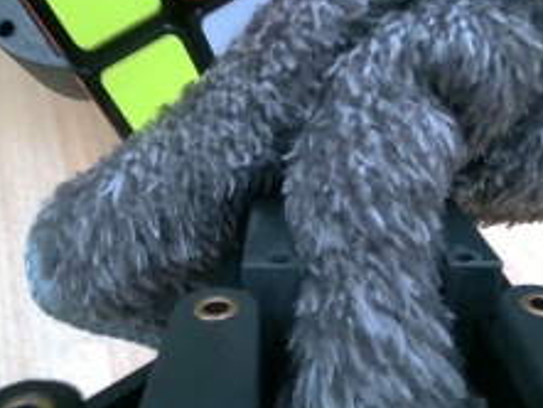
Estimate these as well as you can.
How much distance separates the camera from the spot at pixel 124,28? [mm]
120mm
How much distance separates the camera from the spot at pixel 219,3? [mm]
126mm
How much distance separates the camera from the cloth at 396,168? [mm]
73mm
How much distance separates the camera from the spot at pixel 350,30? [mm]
79mm
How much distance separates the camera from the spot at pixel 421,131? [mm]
75mm
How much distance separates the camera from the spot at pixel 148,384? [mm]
58mm
